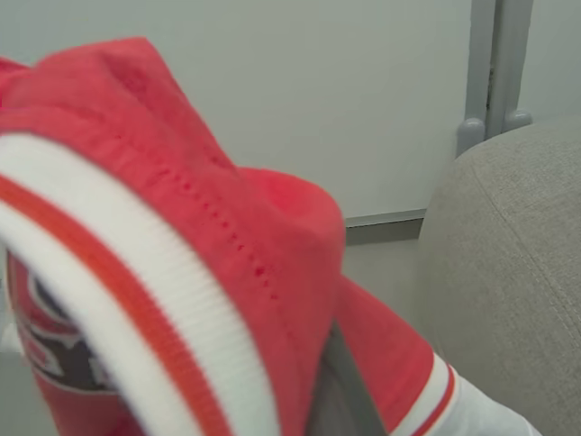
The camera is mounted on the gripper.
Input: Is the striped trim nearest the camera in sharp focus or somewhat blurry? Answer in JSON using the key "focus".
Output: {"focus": "somewhat blurry"}
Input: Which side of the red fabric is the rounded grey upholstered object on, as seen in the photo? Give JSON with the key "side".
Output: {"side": "right"}
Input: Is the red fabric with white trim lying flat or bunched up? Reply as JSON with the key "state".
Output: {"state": "bunched up"}
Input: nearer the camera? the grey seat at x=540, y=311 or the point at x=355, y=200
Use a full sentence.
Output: Weighing the grey seat at x=540, y=311 against the point at x=355, y=200 for camera distance, the nearer is the grey seat at x=540, y=311.
